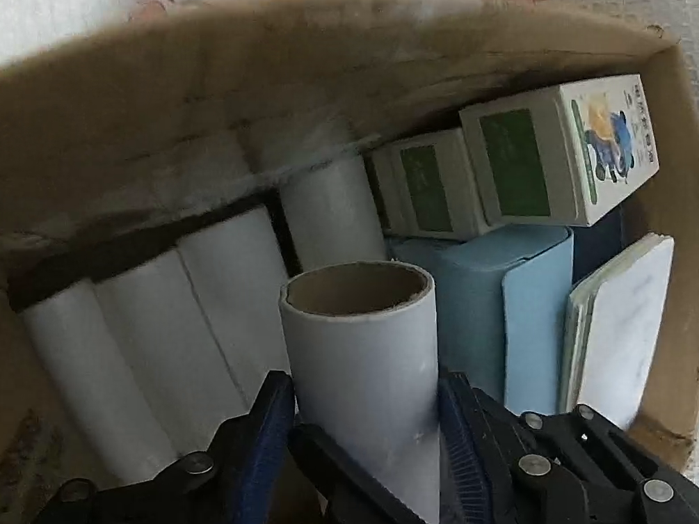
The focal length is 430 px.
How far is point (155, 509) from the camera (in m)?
0.063
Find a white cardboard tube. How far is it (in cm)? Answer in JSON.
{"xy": [371, 345], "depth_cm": 10.1}
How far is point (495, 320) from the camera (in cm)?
15.2
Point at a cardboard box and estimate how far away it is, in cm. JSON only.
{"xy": [564, 154], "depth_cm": 13.0}
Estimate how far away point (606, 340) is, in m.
0.171
